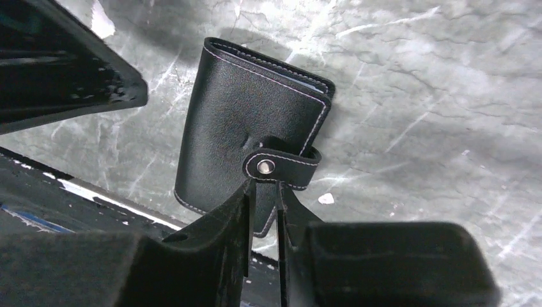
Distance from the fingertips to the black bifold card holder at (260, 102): five centimetres.
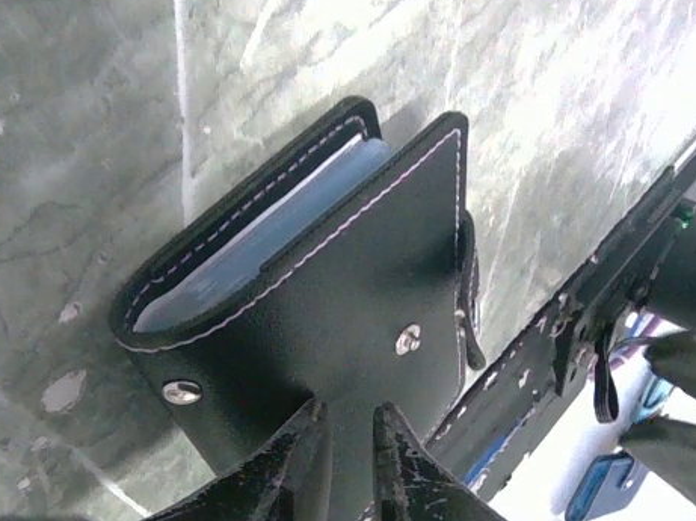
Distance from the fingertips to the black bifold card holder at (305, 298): four centimetres.
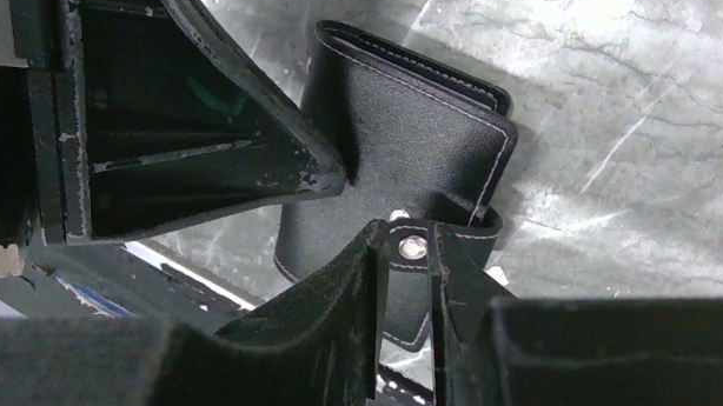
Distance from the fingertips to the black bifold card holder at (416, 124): four centimetres.
